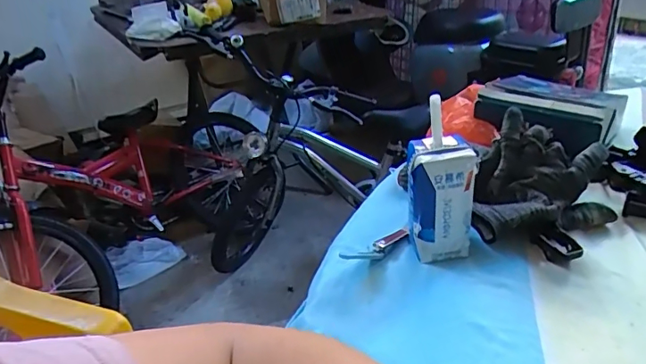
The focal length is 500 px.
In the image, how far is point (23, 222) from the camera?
146.3 centimetres

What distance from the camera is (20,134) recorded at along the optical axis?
2231mm

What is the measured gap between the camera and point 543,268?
1.404 feet

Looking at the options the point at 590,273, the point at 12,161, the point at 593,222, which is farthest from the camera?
the point at 12,161

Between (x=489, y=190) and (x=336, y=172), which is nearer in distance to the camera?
(x=489, y=190)

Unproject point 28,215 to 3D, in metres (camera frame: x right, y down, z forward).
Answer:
(-0.871, 0.099, 1.477)

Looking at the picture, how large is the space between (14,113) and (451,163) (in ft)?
7.943

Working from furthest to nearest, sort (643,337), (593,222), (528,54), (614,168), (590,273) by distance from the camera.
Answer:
1. (528,54)
2. (614,168)
3. (593,222)
4. (590,273)
5. (643,337)

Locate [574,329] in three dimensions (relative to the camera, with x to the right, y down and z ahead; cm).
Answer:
(18.3, 10.7, 36.4)

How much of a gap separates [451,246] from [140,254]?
1711 millimetres

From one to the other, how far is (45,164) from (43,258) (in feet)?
0.967

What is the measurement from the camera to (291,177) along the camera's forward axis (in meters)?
2.373

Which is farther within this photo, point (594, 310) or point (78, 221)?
point (78, 221)

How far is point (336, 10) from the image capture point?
1860 mm

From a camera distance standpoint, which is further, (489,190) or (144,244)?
(144,244)

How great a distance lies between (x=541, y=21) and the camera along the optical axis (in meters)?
2.601

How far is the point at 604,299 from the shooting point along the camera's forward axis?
388 millimetres

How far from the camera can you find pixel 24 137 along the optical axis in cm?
220.0

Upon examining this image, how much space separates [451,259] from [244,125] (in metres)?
1.798

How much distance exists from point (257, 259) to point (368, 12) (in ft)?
3.348

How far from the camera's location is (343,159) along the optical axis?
1660 mm

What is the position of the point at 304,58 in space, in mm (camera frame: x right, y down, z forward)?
(-104, -701, 2837)

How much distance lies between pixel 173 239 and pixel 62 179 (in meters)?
0.531
